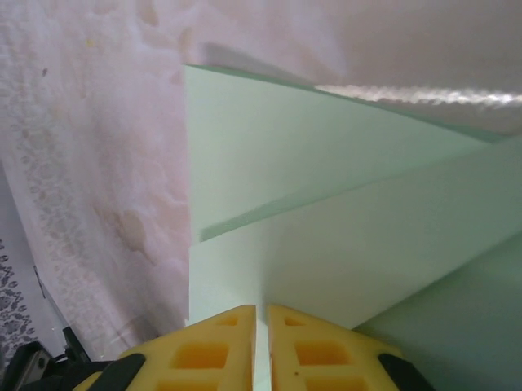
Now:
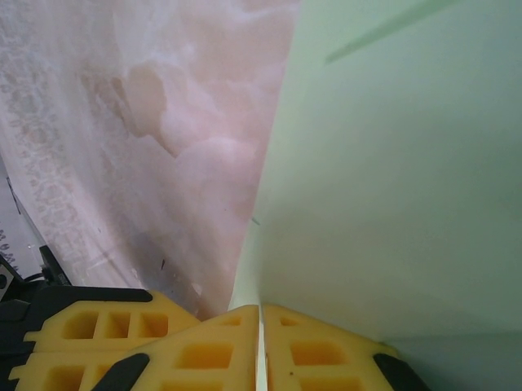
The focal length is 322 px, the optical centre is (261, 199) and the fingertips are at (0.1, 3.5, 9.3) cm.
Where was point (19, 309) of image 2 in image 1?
[55, 383]
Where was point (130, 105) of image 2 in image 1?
[126, 232]
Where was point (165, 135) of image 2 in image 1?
[147, 252]
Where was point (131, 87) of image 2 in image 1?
[125, 221]
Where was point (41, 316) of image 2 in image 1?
[68, 384]
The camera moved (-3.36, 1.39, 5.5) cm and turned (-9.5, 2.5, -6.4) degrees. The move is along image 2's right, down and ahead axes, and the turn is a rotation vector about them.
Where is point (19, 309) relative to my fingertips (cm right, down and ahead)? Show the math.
Match in image 1: (55, 383)
Lens distortion: small
Corrected for the turn = (55, 383) rotated by (9.5, -2.5, 6.4) degrees = (34, 299)
Parallax in x = 34 - 19 = 15 px
Pixels from centre = 34 - 261 = -227 px
Depth = (focal length * move right - pixels from centre * move ahead) / parallax = (322 * (-3.36) - (-227) * 5.5) / 15 = (-1081.92 - (-1248.5)) / 15 = 166.58 / 15 = 11.1 cm
Right of the camera ≈ -8.4 cm
Down from the camera ≈ 3.9 cm
Offset = (right, down, depth) - fingertips = (-8.4, 3.9, 11.1) - (0.1, 3.5, 9.3) = (-8.5, 0.4, 1.8) cm
If I closed now, would that point be between the fingertips? no
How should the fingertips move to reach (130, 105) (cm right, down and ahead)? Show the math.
Match in image 1: (126, 232)
Lens distortion: small
Corrected for the turn = (126, 232) rotated by (9.5, -2.5, 6.4) degrees = (109, 162)
Parallax in y = 162 - 105 = 57 px
Pixels from centre = 162 - 199 = -37 px
Depth = (focal length * move down - pixels from centre * move ahead) / parallax = (322 * 1.39 - (-37) * 5.5) / 57 = (447.58 - (-203.5)) / 57 = 651.08 / 57 = 11.4 cm
Right of the camera = (x - centre x) * depth / focal length = (130 - 261) * 11.4 / 322 = -4.6 cm
Down from the camera = (y - centre y) * depth / focal length = (105 - 199) * 11.4 / 322 = -3.3 cm
Offset = (right, down, depth) - fingertips = (-4.6, -3.3, 11.4) - (0.1, 3.5, 9.3) = (-4.7, -6.8, 2.1) cm
If I closed now, would that point be between the fingertips? no
